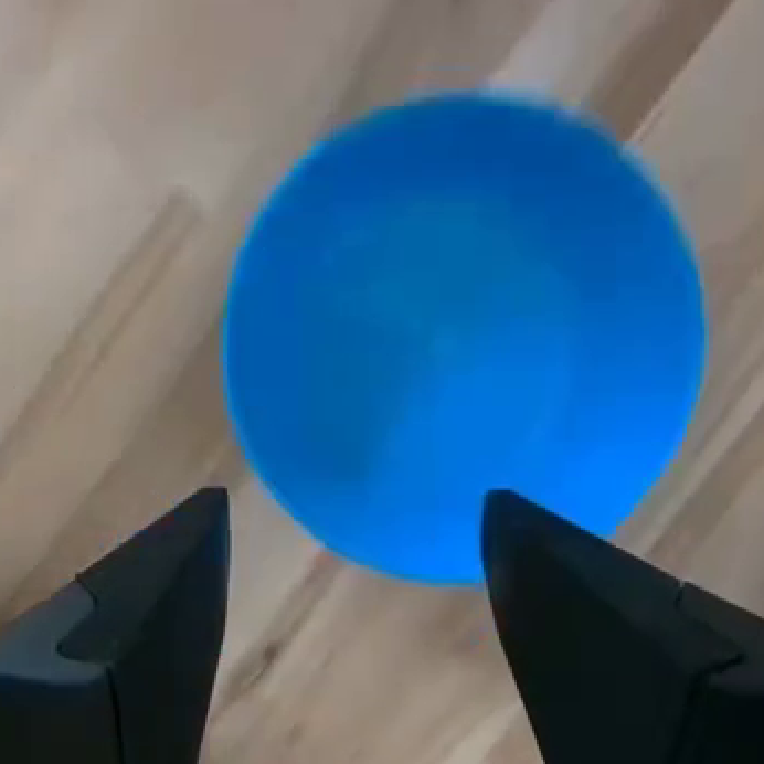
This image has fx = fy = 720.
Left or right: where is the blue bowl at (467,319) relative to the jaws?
right
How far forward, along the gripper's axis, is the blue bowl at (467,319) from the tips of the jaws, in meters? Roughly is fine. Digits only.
0.12
